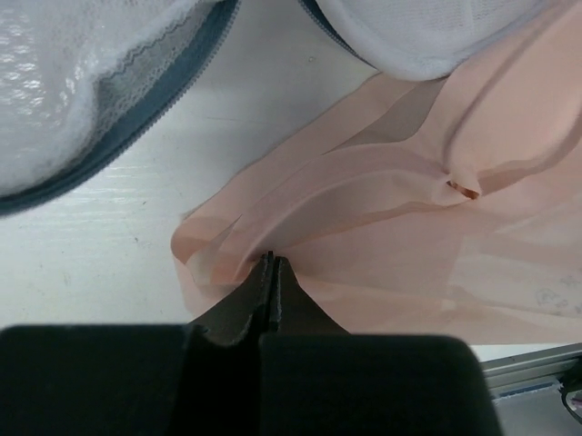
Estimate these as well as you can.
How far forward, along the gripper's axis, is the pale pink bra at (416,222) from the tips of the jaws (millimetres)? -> 23
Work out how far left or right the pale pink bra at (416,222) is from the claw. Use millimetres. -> right: 64
